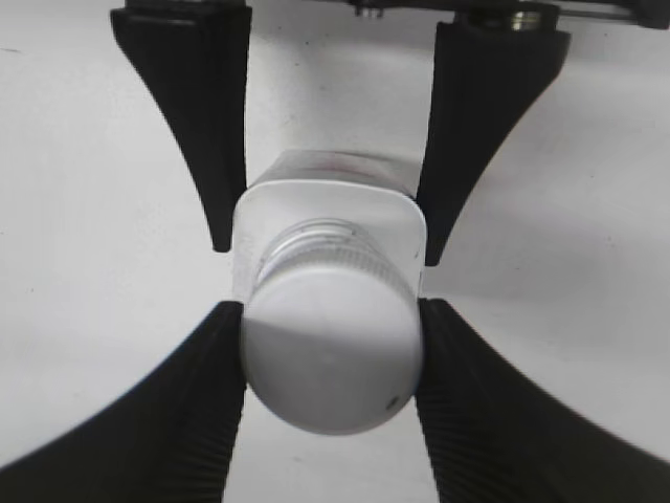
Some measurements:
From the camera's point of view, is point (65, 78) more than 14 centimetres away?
Yes.
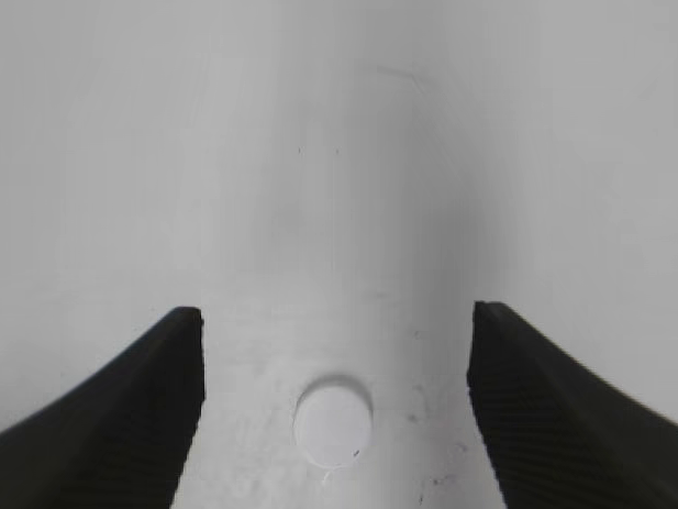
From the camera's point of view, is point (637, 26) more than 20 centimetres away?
Yes.
